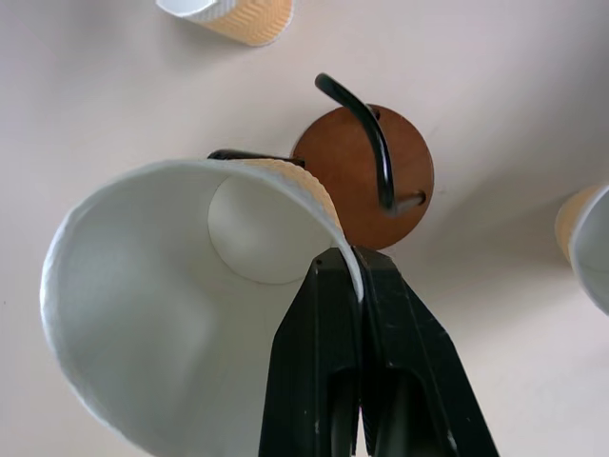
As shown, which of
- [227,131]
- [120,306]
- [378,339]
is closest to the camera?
[378,339]

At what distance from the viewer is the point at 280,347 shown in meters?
0.063

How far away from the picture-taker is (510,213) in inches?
9.69

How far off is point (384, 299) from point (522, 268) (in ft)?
0.728

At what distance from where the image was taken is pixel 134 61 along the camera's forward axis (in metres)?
0.337

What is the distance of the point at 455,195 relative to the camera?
25.8cm

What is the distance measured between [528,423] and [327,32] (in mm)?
316

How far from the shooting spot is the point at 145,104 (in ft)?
1.115

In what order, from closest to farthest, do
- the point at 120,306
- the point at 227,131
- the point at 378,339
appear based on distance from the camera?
the point at 378,339
the point at 120,306
the point at 227,131

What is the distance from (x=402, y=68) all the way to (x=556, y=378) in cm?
23.7

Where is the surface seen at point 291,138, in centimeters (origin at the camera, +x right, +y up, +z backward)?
(-1.0, 7.2, -29.4)

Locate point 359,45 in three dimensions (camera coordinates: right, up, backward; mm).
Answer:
(39, 133, -268)

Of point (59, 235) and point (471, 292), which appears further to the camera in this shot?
point (471, 292)

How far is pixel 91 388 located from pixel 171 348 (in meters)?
0.027

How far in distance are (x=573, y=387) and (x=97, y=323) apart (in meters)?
0.294

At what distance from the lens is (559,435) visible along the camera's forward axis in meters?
0.257

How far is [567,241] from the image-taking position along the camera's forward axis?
0.217m

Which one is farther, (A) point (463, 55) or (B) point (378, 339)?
(A) point (463, 55)

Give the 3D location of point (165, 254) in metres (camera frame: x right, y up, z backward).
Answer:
(-0.044, -0.008, -0.119)

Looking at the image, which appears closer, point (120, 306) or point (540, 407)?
point (120, 306)

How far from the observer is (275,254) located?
0.505 feet

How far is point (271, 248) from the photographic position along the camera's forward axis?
15.3 cm

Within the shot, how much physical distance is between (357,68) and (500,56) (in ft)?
0.307
